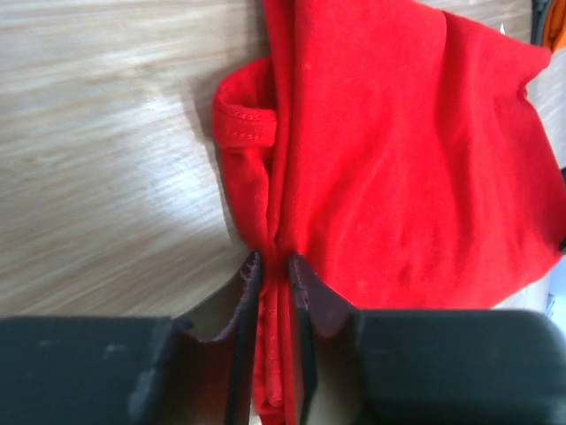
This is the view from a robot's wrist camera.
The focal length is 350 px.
[request] Relative to the camera, is the spot at <8, 304> nearer than the spot at <443, 100>? Answer yes or no.
[reply] yes
[request] Relative to the camera, is the spot at <382, 99> nearer than the spot at <517, 223>? Answer yes or no.
[reply] yes
[request] Relative to the camera, is the spot at <64, 147> nearer than the spot at <326, 209>? Answer yes or no.
[reply] yes
[request] Estimate depth: the spot at <180, 257>. Give it in millimeters. Roughly is fine.
[reply] 130 mm
[request] Can you measure the spot at <180, 257> to the spot at <517, 223>? Give it in millimeters. Roughly is fine.
[reply] 228 mm
[request] Report the point-to-point distance between the spot at <382, 99> and the spot at <326, 209>. Give it in millimeters. Roughly is fine.
[reply] 63 mm
[request] Give the 3D distance separating the spot at <8, 304> and the spot at <64, 147>. Give it in millimeters. Roughly is fine.
[reply] 47 mm
